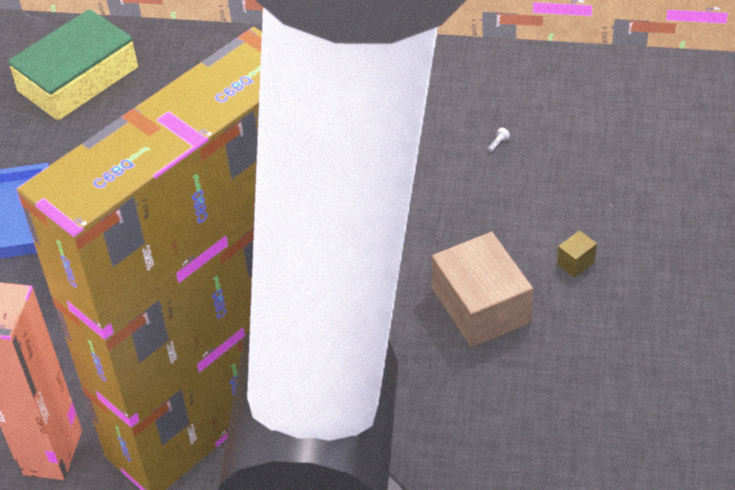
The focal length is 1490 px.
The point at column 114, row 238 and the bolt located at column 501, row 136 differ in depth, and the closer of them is the point at column 114, row 238.
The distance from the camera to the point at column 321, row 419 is 34.7 inches.
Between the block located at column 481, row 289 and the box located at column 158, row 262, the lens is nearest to the box.
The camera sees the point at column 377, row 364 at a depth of 34.3 inches.
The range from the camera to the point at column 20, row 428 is 43.1 inches.
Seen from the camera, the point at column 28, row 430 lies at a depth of 43.1 inches.
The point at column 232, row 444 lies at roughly 36.3 inches from the camera.
